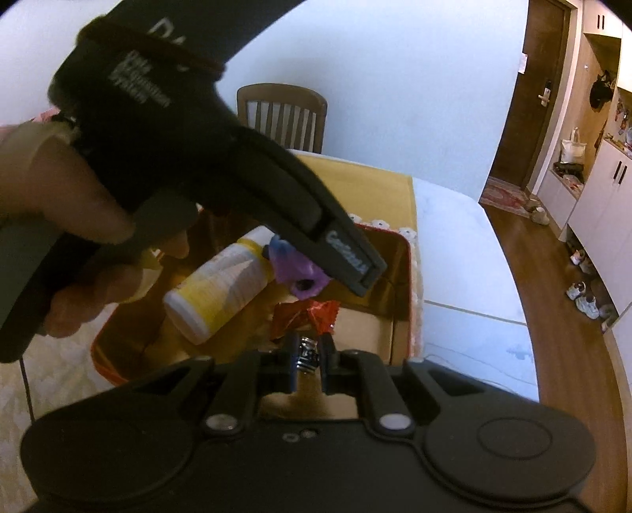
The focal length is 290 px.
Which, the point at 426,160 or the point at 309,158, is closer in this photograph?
the point at 309,158

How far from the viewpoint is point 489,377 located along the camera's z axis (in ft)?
0.683

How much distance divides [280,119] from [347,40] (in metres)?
0.421

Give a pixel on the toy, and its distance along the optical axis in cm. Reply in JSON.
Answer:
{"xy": [300, 272], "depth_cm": 18.3}

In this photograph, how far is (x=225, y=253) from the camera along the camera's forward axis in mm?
219

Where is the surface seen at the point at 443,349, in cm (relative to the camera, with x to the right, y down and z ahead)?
(11.6, 6.9, 22.9)

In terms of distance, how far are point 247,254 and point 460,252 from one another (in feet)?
0.846

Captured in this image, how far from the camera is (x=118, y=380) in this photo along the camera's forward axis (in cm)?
12.8

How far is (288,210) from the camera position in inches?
3.21

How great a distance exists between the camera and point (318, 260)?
0.317 feet

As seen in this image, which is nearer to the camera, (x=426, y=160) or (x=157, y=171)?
(x=157, y=171)

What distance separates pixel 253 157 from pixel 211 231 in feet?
0.657

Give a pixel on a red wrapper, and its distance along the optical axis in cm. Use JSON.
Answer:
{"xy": [312, 316], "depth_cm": 20.8}

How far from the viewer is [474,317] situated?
0.256 meters

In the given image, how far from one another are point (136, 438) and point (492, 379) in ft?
0.853

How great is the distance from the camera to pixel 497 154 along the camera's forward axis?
2144 mm

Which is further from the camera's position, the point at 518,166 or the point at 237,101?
the point at 518,166

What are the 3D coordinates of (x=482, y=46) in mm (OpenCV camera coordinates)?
(621, -797, 679)

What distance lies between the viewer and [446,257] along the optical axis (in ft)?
1.051

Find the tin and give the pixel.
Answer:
(393, 281)
